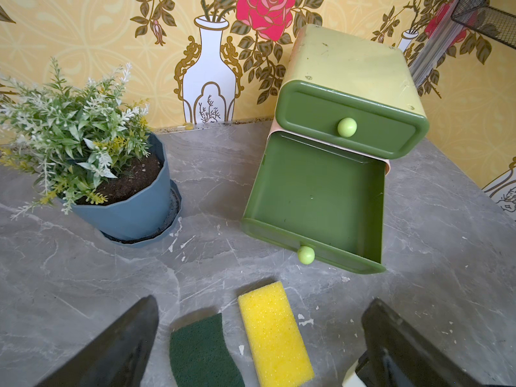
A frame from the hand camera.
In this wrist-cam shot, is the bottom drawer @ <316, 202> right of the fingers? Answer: yes
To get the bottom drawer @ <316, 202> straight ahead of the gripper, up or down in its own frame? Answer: For pointing at the bottom drawer @ <316, 202>, the required vertical shift in gripper coordinates is down.
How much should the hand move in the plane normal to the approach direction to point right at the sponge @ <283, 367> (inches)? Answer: The sideways and vertical offset from the gripper's axis to the sponge @ <283, 367> is 1.4 inches right and 8.9 inches down.
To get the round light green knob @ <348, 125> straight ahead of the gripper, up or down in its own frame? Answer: For pointing at the round light green knob @ <348, 125>, the required vertical shift in the gripper's own frame is up.
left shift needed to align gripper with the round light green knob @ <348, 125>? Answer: no
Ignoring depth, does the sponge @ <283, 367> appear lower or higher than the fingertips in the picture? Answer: The sponge @ <283, 367> is lower in the picture.
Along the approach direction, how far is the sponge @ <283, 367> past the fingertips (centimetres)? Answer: To be level with the sponge @ <283, 367>, the gripper must still advance 8.6 centimetres.
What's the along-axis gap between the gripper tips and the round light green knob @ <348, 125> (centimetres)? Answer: Moving straight along its axis, the tool tip reaches the level of the round light green knob @ <348, 125> after 22.6 centimetres.
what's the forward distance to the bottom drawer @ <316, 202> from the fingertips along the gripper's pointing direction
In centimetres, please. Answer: Measured along the approach axis, the fingertips are short of the bottom drawer @ <316, 202> by 25.2 centimetres.
